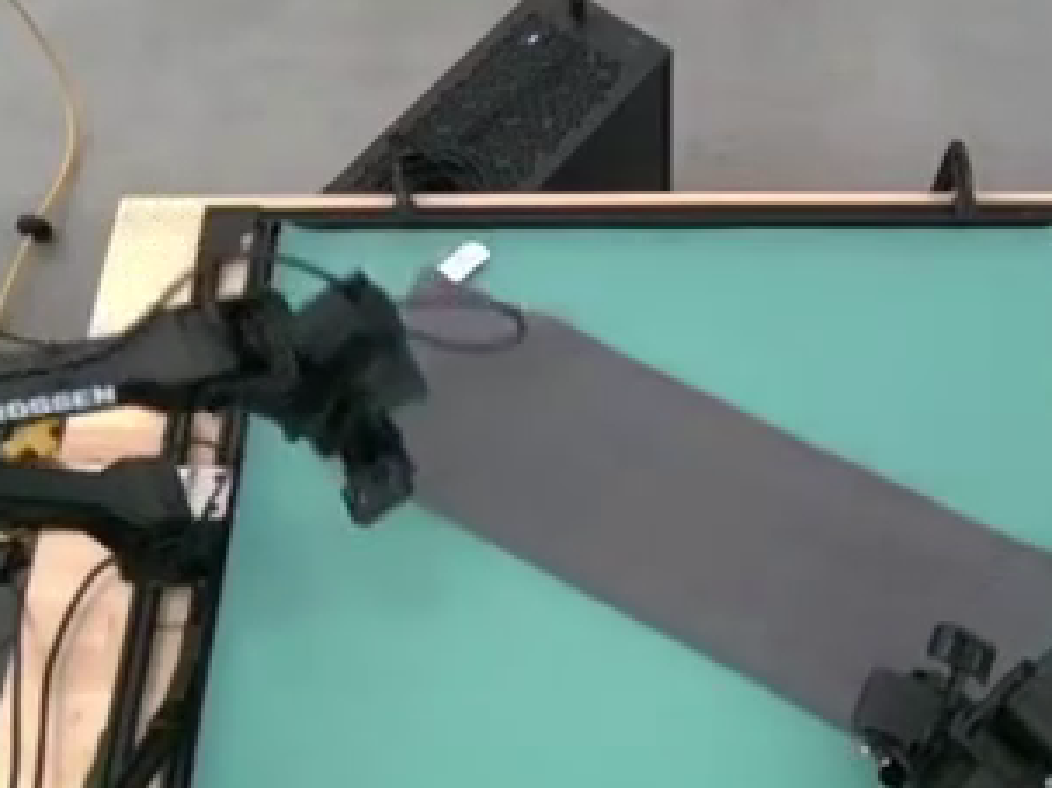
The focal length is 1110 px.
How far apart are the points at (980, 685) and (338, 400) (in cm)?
56.9
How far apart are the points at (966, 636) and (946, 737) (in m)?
0.105
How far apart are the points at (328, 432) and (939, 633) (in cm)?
52.6
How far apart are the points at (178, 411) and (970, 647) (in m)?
0.642
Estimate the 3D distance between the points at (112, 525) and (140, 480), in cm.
4.1
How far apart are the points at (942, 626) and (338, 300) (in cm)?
54.9
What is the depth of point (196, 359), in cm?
76.3
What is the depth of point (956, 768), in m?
0.771
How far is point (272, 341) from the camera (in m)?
0.806
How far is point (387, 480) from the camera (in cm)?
88.0
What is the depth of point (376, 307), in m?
0.842
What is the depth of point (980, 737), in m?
0.759
